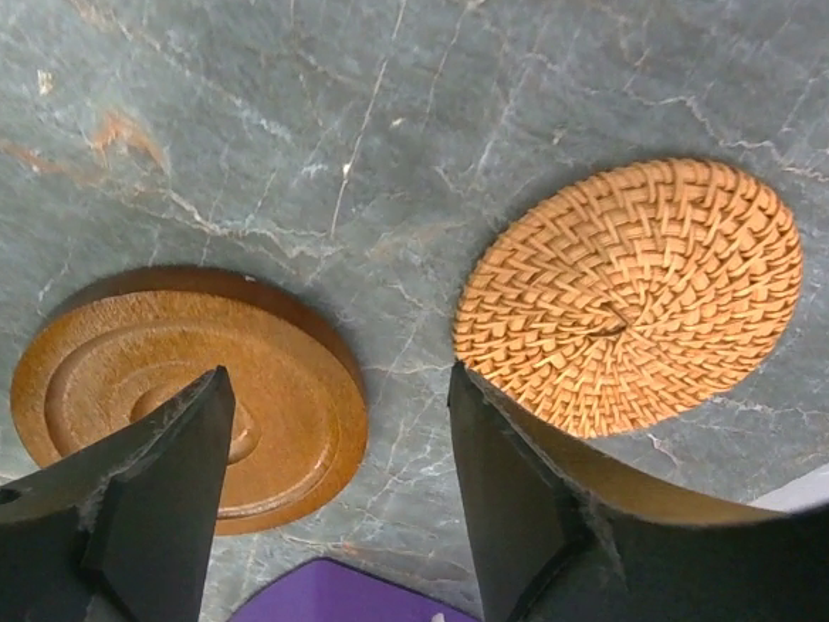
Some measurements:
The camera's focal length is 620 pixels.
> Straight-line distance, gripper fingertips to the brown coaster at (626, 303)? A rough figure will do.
Around 87 millimeters.
